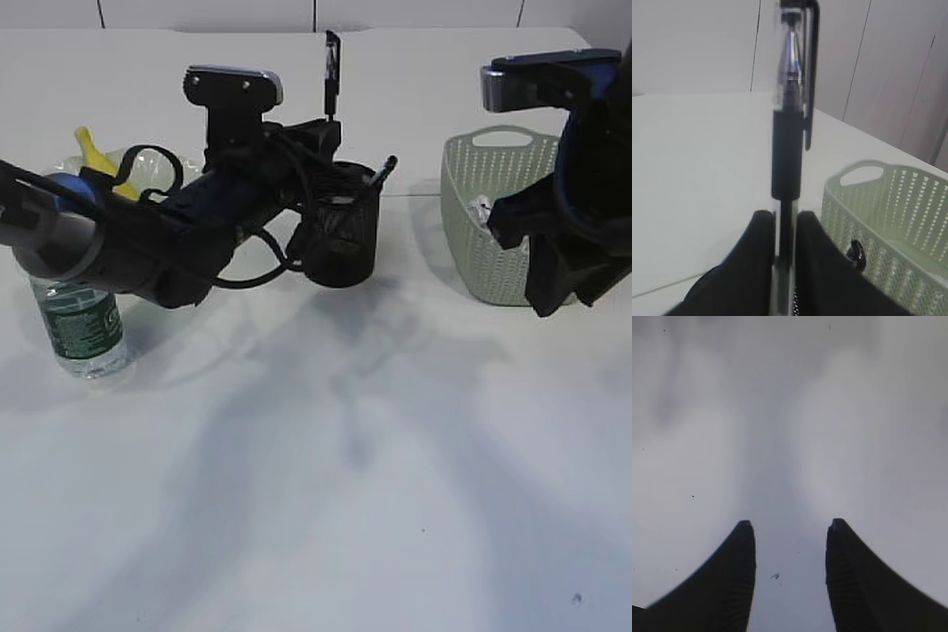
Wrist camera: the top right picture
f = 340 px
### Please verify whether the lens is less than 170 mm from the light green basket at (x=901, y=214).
no

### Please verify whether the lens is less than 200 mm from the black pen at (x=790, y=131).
yes

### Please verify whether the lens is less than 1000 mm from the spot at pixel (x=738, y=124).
yes

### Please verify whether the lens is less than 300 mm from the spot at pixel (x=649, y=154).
no

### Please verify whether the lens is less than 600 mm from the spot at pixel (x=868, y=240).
yes

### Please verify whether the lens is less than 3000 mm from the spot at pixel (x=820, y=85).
yes

